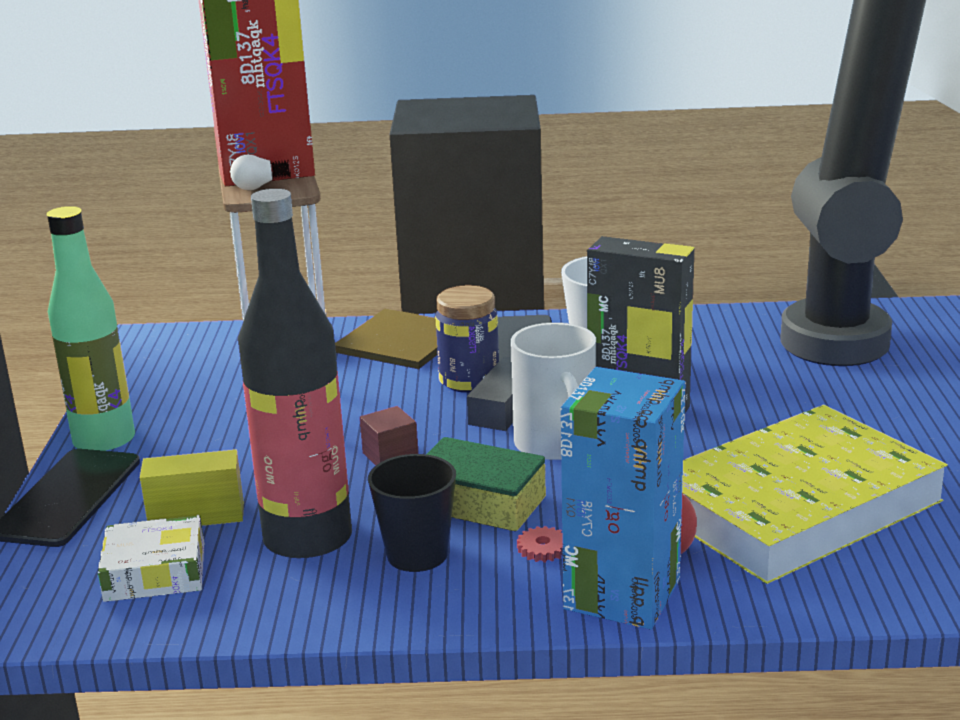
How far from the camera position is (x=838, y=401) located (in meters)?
1.34

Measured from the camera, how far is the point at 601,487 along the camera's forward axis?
98.0cm

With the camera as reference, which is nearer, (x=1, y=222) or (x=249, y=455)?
(x=249, y=455)

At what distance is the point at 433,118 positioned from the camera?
8.886 ft

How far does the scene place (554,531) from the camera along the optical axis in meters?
1.13

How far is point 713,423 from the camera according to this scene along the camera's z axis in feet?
4.28

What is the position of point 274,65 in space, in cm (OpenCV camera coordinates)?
(-18.0, -25.8, 118.7)

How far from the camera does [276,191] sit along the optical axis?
3.391 ft

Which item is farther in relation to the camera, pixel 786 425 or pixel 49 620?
pixel 786 425

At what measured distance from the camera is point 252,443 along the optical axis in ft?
3.60

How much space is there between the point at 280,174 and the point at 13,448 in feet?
2.07

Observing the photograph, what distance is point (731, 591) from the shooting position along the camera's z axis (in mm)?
1054

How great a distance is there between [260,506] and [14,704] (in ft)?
2.20

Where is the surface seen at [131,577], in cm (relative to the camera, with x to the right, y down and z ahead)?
(-27.4, 17.1, 106.8)

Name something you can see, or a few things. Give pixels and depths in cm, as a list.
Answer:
- bottle (86,341): 125.4 cm

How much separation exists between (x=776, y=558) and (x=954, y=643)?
14.3 cm

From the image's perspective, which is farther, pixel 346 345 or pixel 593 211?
pixel 593 211

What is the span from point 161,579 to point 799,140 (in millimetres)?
4494
